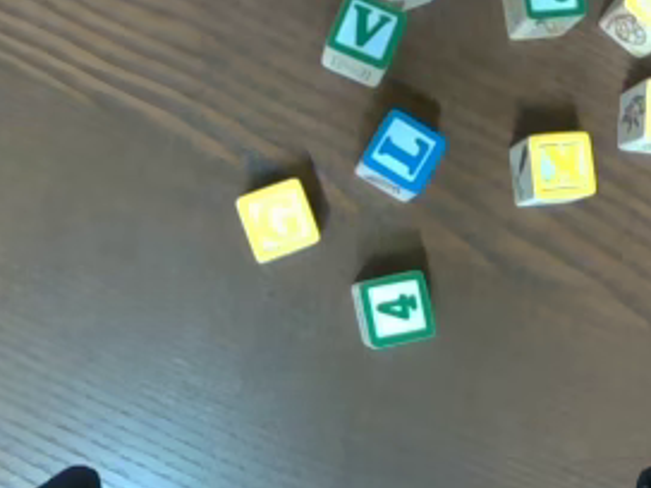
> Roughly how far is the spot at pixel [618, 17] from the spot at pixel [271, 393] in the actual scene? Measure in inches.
9.9 inches.
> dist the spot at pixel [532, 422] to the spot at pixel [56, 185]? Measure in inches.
10.1 inches.
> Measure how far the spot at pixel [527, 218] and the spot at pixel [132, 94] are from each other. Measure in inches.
8.0 inches.
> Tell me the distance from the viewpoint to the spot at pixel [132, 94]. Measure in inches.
14.8 inches.
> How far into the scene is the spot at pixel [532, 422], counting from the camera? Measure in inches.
15.0 inches.
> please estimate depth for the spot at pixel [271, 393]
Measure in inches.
14.7 inches.
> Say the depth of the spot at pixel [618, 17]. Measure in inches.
14.9 inches.
